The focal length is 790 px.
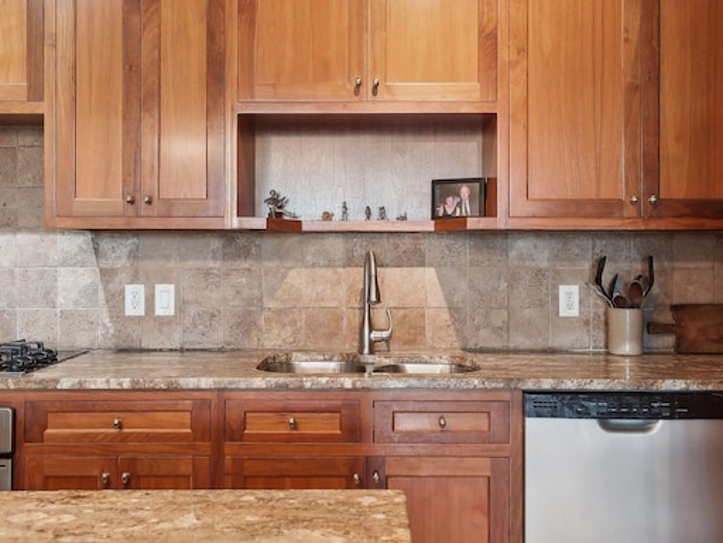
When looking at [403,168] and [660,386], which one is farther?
[403,168]

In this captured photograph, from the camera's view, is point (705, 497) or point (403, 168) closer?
point (705, 497)

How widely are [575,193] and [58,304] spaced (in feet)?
6.37

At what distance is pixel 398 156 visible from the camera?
2.98 metres

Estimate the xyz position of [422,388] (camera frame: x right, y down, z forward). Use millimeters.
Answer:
(181, 343, 2329)

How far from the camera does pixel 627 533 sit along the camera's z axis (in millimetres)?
2276

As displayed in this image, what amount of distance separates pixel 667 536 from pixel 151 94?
2110 millimetres

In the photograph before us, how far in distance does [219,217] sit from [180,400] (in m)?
0.64

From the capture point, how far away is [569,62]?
2601 millimetres

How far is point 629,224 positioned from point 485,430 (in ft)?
2.81

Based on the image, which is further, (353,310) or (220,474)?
(353,310)

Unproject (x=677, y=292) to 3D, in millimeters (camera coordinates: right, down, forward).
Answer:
(1184, 77, 2946)

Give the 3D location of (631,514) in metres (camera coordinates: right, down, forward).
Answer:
(0.78, 0.70, 2.28)

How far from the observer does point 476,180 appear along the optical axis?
2835mm

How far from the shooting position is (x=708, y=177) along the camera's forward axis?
260 cm

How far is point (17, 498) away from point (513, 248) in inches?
85.1

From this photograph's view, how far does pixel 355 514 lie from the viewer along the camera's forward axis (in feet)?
3.45

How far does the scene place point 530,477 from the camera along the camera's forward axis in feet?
7.56

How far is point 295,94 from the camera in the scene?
2.64m

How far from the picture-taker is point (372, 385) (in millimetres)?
2333

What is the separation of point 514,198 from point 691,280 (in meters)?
0.85
